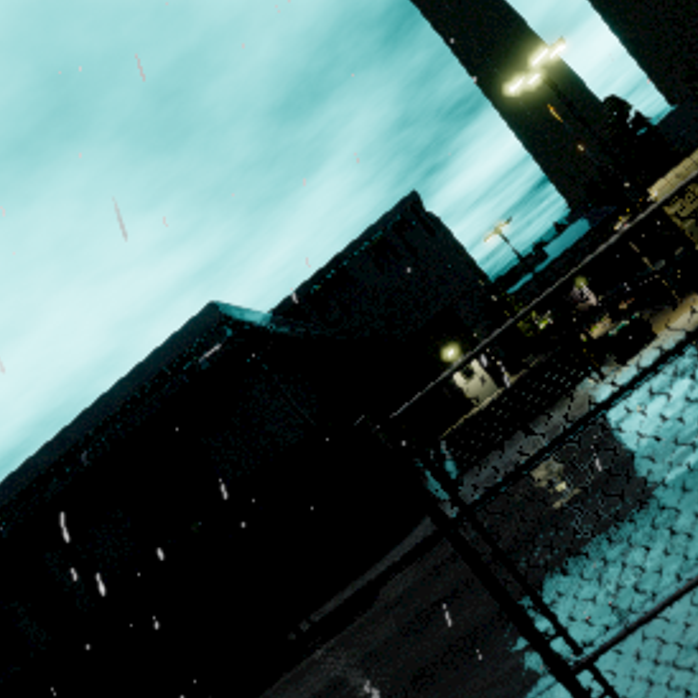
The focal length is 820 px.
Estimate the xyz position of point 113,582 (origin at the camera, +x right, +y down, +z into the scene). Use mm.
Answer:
(-8837, 8881, 30410)

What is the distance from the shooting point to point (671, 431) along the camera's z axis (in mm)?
15294

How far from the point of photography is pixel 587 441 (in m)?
20.8

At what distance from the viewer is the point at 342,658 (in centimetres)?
1829

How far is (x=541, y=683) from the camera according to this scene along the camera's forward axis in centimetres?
818

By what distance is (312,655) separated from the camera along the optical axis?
21.5m

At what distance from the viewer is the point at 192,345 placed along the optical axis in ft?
95.3

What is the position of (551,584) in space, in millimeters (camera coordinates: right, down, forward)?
(3043, 3585, 12048)

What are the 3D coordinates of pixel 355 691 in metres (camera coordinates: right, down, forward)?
(0.12, 6.35, 14.72)

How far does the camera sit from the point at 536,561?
13838mm

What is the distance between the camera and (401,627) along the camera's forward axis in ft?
55.0

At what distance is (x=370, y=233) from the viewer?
58.4m
